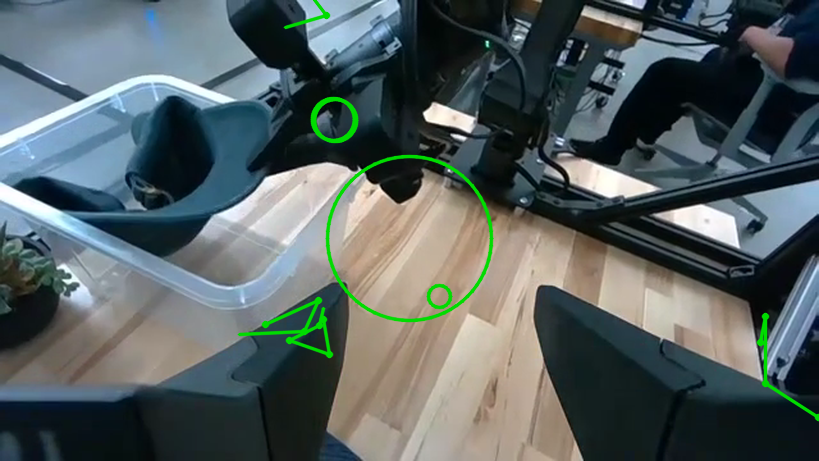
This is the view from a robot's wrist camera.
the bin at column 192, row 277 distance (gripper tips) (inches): 8.1
